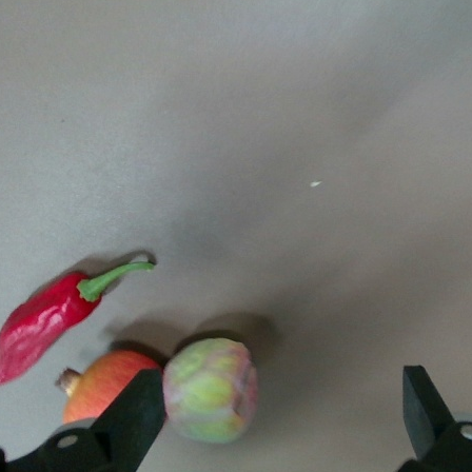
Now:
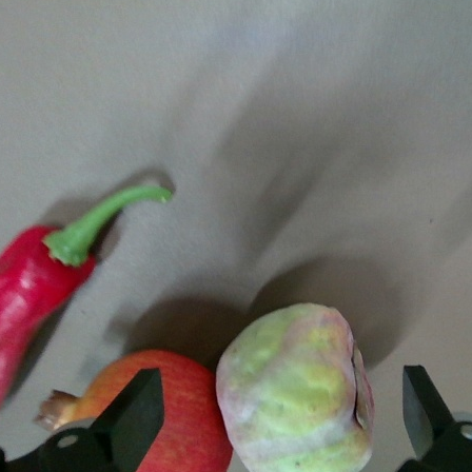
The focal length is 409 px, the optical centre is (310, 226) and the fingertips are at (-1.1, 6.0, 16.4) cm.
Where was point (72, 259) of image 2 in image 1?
[91, 298]
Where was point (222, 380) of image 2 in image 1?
[167, 378]
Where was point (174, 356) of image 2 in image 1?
[142, 357]
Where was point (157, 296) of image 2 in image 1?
[136, 318]
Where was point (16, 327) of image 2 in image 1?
[54, 331]
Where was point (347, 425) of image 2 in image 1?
[230, 412]
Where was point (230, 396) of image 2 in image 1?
[170, 387]
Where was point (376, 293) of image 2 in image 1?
[269, 336]
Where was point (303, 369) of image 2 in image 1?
[211, 379]
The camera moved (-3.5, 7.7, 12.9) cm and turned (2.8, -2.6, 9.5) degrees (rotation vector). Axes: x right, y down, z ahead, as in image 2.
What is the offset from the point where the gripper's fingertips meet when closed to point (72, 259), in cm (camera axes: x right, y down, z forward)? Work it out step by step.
Match in image 1: (91, 298)
Lens distortion: small
Corrected for the turn = (91, 298) rotated by (-2.8, 2.6, -9.5) degrees = (128, 350)
Parallax in y = 350 − 259 = 91 px
Pixels from centre = 350 − 226 = 124 px
Depth = (focal length × move down − pixels from centre × move ahead) ÷ parallax = (409 × 7.7 − 124 × 12.9) ÷ 91 = (3149.3 − 1599.6) ÷ 91 = 1549.7 ÷ 91 = 17.0 cm
Right of the camera = (x − centre x) × depth ÷ focal length = (72 − 310) × 17.0 ÷ 409 = -9.9 cm
Down from the camera = (y − centre y) × depth ÷ focal length = (259 − 226) × 17.0 ÷ 409 = 1.4 cm
Offset = (right, down, depth) − fingertips = (-9.9, 1.4, 17.0) − (-1.1, 6.0, 16.4) = (-8.8, -4.6, 0.6) cm
Between the fingers? no
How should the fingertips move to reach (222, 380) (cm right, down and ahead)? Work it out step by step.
Match in image 1: (167, 378)
Lens distortion: small
Corrected for the turn = (167, 378) rotated by (-2.8, 2.6, -9.5) degrees = (213, 419)
Parallax in y = 419 − 380 = 39 px
Pixels from centre = 419 − 226 = 193 px
Depth = (focal length × move down − pixels from centre × move ahead) ÷ parallax = (409 × 7.7 − 193 × 12.9) ÷ 39 = (3149.3 − 2489.7) ÷ 39 = 659.6 ÷ 39 = 16.9 cm
Right of the camera = (x − centre x) × depth ÷ focal length = (222 − 310) × 16.9 ÷ 409 = -3.6 cm
Down from the camera = (y − centre y) × depth ÷ focal length = (380 − 226) × 16.9 ÷ 409 = 6.4 cm
Offset = (right, down, depth) − fingertips = (-3.6, 6.4, 16.9) − (-1.1, 6.0, 16.4) = (-2.5, 0.4, 0.5) cm
Between the fingers? maybe
